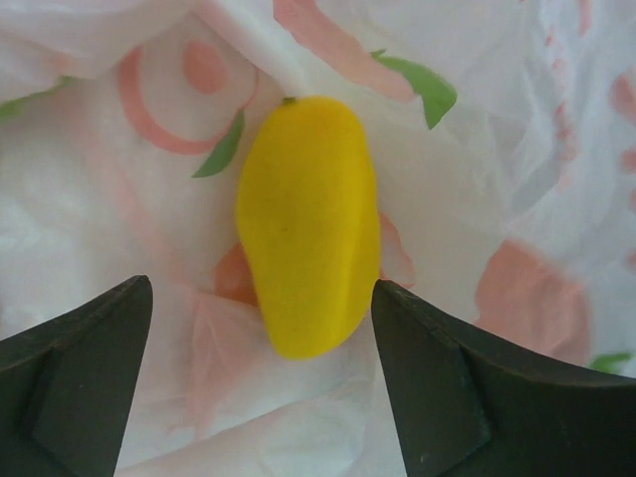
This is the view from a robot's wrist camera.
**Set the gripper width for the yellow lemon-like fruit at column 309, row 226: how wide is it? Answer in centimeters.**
7 cm

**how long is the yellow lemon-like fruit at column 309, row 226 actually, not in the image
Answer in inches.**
5 in

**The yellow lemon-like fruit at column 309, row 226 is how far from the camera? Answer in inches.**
7 in

